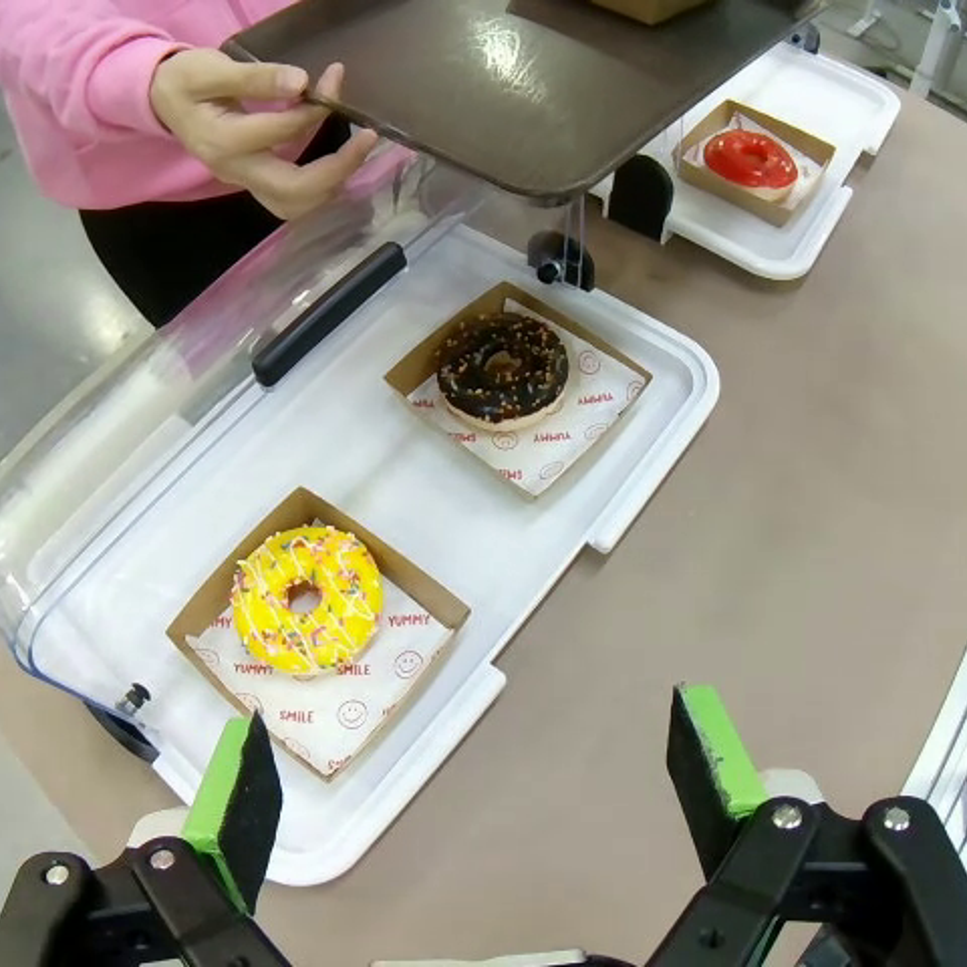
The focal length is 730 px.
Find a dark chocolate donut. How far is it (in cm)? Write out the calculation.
Pixel: (502, 363)
Opposite edges: (438, 367), (567, 367)
Span in pixels = 567 - 438 = 129 px
Real span ≈ 9.0 cm
Depth = focal length × real span / span in pixels = 730 × 9.0 / 129 = 50.9 cm
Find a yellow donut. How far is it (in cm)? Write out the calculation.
Pixel: (327, 563)
Opposite edges: (234, 600), (381, 600)
Span in pixels = 381 - 234 = 147 px
Real span ≈ 9.0 cm
Depth = focal length × real span / span in pixels = 730 × 9.0 / 147 = 44.7 cm
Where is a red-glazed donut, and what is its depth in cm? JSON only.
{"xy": [748, 160], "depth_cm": 59.3}
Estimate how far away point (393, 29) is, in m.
0.40
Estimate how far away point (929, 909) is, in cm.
7.1
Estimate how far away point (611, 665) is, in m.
0.43
